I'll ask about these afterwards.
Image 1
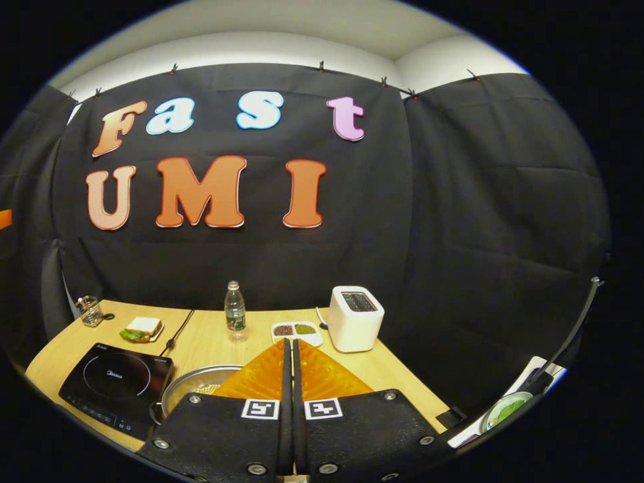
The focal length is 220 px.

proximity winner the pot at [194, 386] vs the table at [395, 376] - The pot
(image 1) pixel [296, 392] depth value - 7.5 cm
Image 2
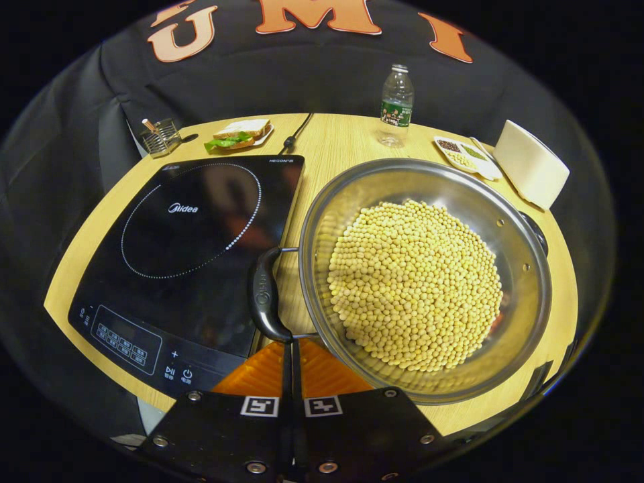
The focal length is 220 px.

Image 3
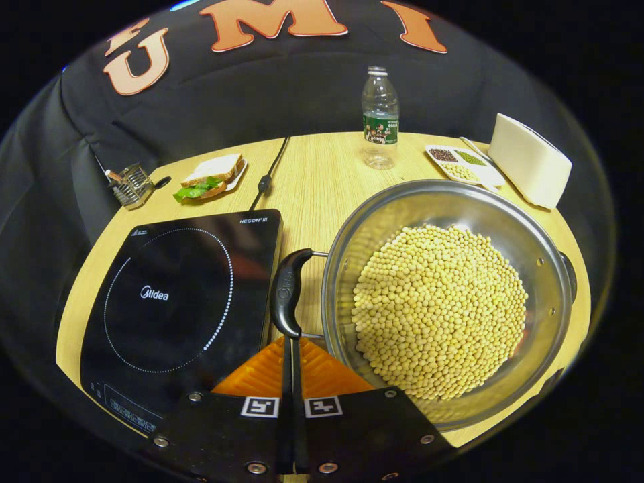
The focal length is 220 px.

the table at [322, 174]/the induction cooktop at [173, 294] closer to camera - The induction cooktop
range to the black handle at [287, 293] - 14.2 cm
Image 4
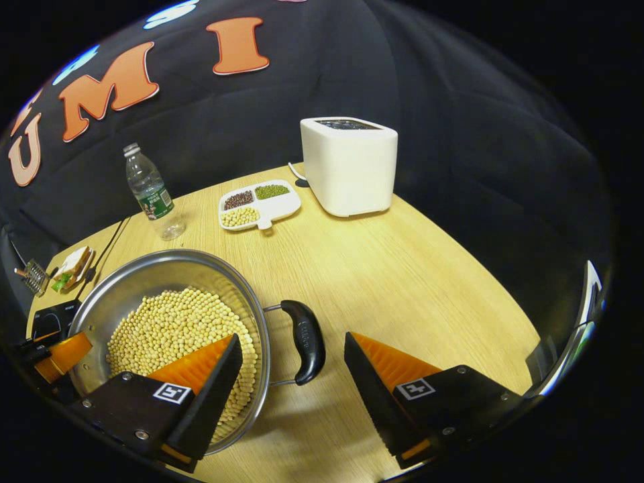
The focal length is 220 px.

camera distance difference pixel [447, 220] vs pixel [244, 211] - 29.7 cm
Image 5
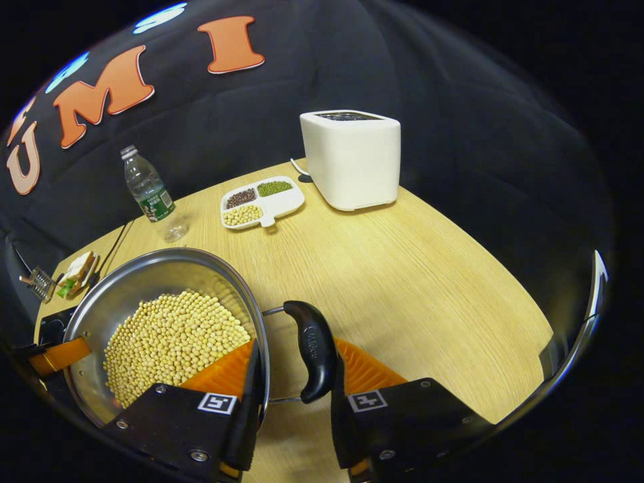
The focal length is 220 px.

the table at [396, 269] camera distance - 24.1 cm
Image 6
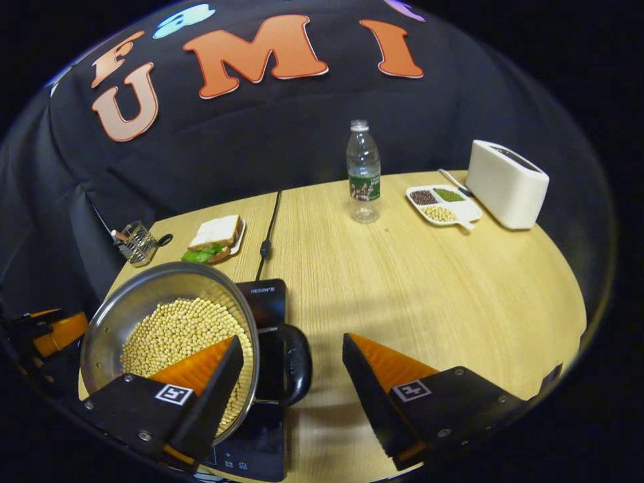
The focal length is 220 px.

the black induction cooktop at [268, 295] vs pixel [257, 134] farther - Pixel [257, 134]
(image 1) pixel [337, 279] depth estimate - 95.0 cm
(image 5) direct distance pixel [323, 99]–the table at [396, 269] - 59.9 cm
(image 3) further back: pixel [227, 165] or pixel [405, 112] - Pixel [405, 112]
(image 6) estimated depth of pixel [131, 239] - 35.3 cm
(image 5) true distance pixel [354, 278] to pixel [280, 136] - 54.2 cm
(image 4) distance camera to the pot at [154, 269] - 20.1 cm
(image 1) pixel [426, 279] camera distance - 88.1 cm
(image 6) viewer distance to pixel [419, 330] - 23.8 cm
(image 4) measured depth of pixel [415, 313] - 20.9 cm
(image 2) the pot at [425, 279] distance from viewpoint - 20.8 cm
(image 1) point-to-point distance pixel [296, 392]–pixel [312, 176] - 82.5 cm
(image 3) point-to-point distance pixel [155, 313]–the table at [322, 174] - 34.8 cm
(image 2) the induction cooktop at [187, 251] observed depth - 17.9 cm
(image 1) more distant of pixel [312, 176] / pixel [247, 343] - Pixel [312, 176]
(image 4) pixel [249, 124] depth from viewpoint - 50.4 cm
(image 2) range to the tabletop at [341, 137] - 42.6 cm
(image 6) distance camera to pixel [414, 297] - 28.1 cm
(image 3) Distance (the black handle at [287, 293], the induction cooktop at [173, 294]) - 12.3 cm
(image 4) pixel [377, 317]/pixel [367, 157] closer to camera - Pixel [377, 317]
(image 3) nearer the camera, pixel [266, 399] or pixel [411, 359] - Pixel [266, 399]
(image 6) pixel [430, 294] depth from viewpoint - 27.9 cm
